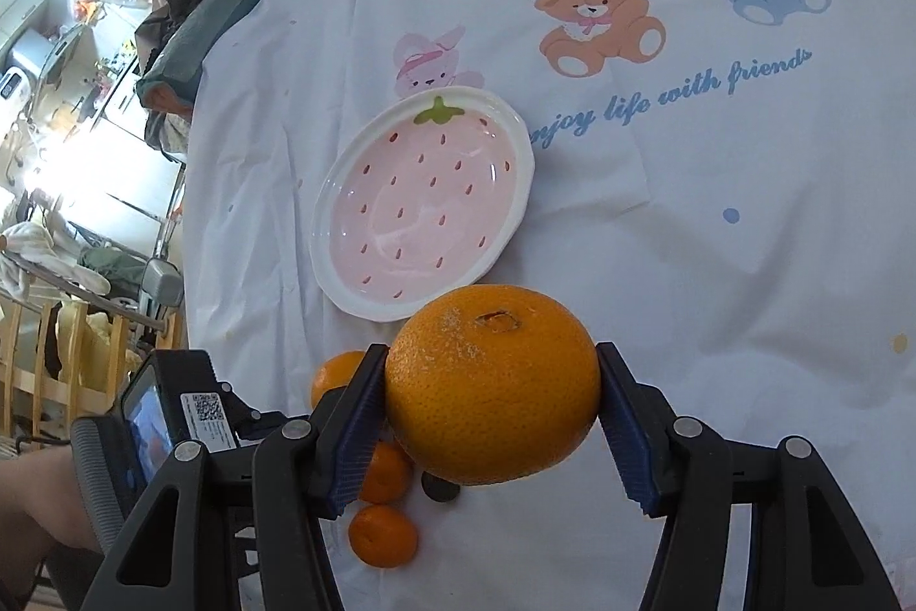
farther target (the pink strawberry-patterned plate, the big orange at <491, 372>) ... The pink strawberry-patterned plate.
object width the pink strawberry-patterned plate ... 19.8 centimetres.
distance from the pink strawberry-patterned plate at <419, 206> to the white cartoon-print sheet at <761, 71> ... 28.3 centimetres.
